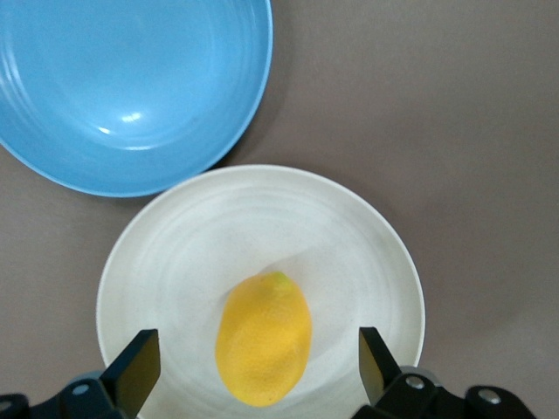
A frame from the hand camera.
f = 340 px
The z-distance from the camera to the lemon is 19 cm.
The z-distance from the camera to the blue plate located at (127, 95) is 23 cm.
To face the blue plate head-on, the hand should translate 9 cm left and 13 cm up.
Lining the jaws up with the lemon requires a translation of 0 cm right and 2 cm down.
